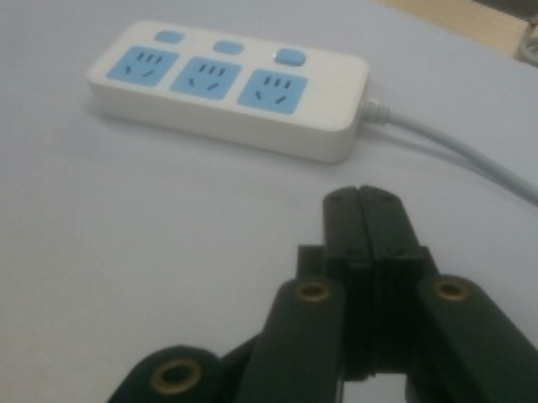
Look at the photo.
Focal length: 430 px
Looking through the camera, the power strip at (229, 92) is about 25 centimeters away.
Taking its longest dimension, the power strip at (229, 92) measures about 17 centimeters.
